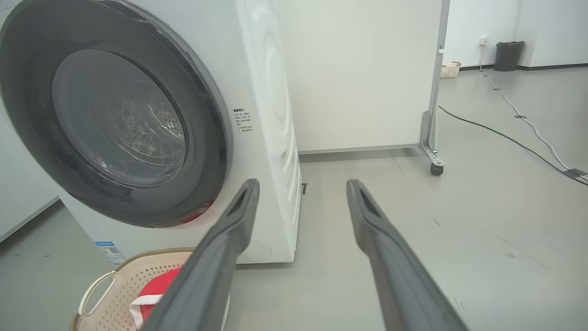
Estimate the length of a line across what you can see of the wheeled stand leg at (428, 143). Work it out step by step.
Actual size ≈ 24.2 cm
Opposite edges: (422, 119), (437, 175)
Size in pixels = sqrt((437 - 422)^2 + (175 - 119)^2) = 58 px
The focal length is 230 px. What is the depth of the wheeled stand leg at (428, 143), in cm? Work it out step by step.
Depth = focal length * actual size / size in pixels = 230 * 24.2 / 58 = 96.0 cm
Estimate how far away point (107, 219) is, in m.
0.587
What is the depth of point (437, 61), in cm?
82.7
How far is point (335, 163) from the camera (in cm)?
110.6
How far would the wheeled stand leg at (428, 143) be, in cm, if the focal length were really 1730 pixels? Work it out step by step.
Depth = focal length * actual size / size in pixels = 1730 * 24.2 / 58 = 721.8 cm
